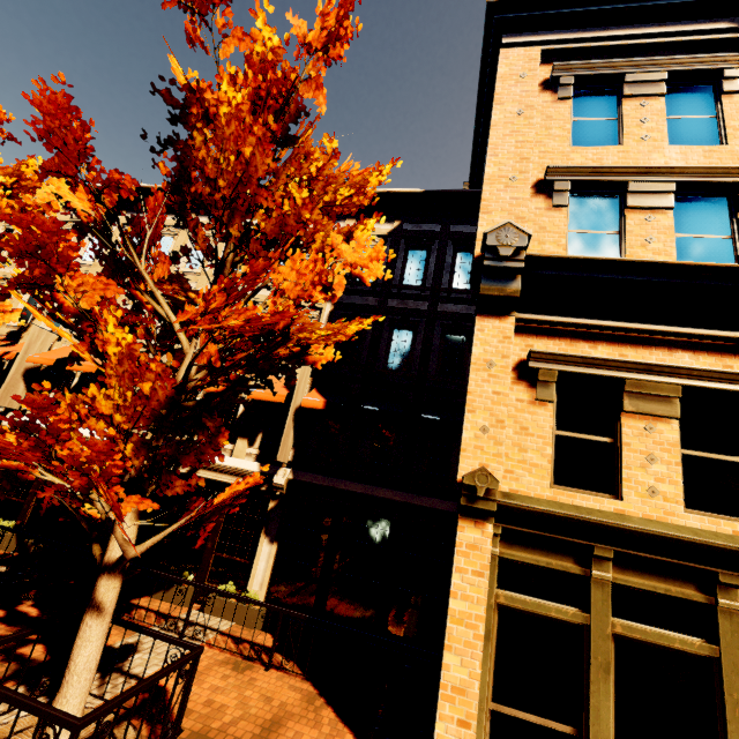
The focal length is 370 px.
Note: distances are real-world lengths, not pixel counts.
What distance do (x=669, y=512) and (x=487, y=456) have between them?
2.65 meters

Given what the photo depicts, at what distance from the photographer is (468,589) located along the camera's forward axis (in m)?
5.24

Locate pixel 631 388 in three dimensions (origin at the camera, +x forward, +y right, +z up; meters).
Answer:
(5.95, 4.21, -0.31)

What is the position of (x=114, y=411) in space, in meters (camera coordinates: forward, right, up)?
(4.58, -3.15, -0.52)

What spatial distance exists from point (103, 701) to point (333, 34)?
31.4 feet

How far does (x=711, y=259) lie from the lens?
6.59 meters

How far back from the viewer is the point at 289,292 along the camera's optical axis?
16.3 ft

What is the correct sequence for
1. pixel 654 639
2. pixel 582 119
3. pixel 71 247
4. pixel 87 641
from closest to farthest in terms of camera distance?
1. pixel 71 247
2. pixel 87 641
3. pixel 654 639
4. pixel 582 119

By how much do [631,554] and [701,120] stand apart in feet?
28.5

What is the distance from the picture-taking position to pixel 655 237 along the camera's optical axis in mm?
6789

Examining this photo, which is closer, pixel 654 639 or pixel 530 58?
pixel 654 639

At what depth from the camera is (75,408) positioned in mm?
4625

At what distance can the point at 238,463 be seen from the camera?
10688mm

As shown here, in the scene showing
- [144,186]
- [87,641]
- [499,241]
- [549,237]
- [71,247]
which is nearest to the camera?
[71,247]

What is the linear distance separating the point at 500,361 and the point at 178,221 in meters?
5.65

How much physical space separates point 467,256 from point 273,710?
12.1 m

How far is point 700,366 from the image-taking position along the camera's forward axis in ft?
19.7

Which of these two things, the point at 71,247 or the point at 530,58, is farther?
the point at 530,58

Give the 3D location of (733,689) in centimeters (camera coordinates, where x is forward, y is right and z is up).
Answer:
(455, 449, -395)

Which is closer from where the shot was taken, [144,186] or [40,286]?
[40,286]

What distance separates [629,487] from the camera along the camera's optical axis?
5.61 meters

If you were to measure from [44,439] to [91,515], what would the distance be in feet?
7.79

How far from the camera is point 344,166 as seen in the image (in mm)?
6988
